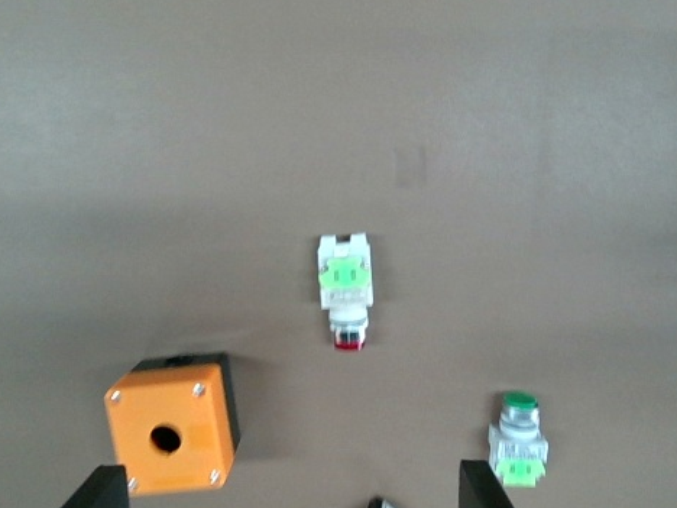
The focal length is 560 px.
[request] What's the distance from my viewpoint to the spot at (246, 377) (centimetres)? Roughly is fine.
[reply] 43 cm.
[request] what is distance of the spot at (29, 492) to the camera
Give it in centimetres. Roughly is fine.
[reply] 45 cm.
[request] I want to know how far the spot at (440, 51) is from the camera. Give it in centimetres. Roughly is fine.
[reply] 39 cm.
